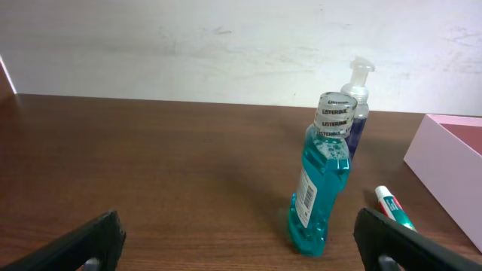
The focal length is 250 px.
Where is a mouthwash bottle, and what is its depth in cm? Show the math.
Pixel: (325, 157)
Edge pixels: (302, 169), (346, 179)
Apparent span = √((346 - 302)² + (179 - 169)²) = 45 px
True span ≈ 4.0 cm
Depth = focal length × true span / apparent span = 250 × 4.0 / 45 = 22.2 cm
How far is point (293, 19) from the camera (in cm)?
53.1
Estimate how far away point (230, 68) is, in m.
0.587
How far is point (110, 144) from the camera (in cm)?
43.8
